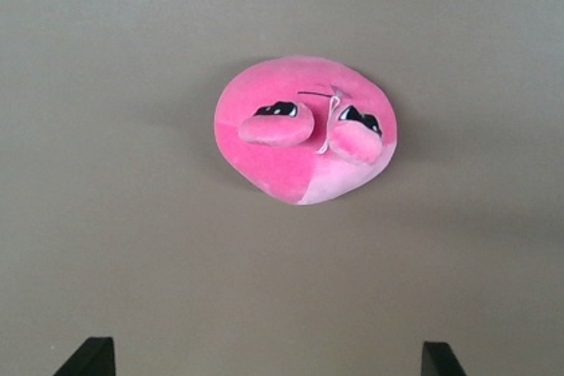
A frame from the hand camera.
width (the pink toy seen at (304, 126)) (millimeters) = 186
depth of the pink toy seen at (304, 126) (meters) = 0.421
